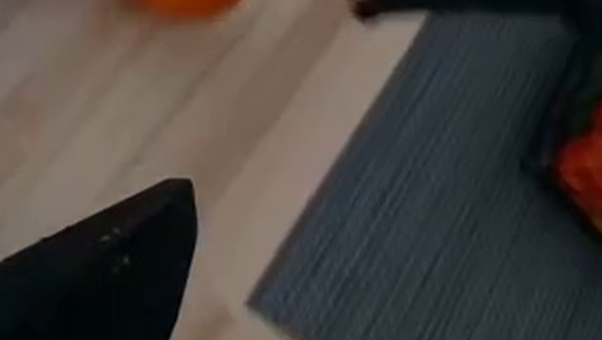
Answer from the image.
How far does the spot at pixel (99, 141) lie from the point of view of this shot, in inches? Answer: 14.4 inches.
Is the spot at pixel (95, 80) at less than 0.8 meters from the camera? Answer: Yep.
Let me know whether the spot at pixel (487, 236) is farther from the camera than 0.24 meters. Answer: Yep.
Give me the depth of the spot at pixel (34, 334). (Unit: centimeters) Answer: 6.8 centimeters.
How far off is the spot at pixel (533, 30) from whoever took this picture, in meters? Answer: 0.519 meters.
